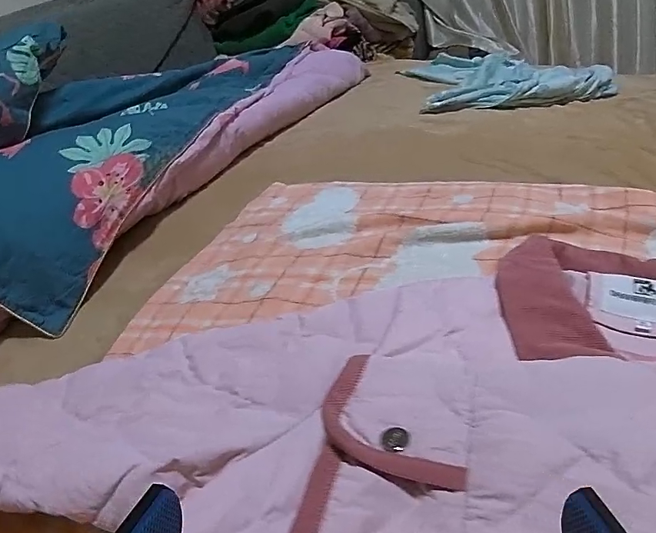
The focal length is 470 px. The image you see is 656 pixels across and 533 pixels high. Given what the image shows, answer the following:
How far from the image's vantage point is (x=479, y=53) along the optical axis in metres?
2.103

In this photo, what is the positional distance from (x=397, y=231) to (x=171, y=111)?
1.584 feet

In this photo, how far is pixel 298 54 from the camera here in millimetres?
1272

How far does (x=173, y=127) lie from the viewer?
0.718 metres

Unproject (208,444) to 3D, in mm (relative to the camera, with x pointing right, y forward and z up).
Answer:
(-71, 253, -100)

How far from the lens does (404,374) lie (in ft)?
0.853

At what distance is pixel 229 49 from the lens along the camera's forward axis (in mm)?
1864

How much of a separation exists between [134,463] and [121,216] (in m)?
0.436

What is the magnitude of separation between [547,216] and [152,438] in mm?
429

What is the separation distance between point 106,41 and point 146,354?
1.519 meters

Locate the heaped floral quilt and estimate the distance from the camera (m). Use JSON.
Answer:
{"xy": [14, 180], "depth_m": 0.548}

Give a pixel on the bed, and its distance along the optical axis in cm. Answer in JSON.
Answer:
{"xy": [607, 134], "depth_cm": 69.8}

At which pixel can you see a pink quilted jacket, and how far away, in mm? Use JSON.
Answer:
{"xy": [530, 472], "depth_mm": 183}

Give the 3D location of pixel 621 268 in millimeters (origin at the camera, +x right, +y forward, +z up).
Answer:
(244, 343, 9)

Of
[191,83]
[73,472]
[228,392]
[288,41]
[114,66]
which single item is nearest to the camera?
[73,472]

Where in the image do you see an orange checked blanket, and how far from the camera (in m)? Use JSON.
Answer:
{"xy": [376, 218], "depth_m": 0.523}

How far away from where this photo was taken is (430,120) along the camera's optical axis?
869mm

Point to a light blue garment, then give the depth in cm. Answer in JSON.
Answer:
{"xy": [514, 84], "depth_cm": 91.2}

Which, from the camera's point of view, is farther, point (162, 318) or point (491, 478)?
point (162, 318)

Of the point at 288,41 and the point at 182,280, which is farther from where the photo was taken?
the point at 288,41

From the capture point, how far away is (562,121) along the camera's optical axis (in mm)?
775

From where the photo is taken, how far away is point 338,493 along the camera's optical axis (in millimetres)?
196
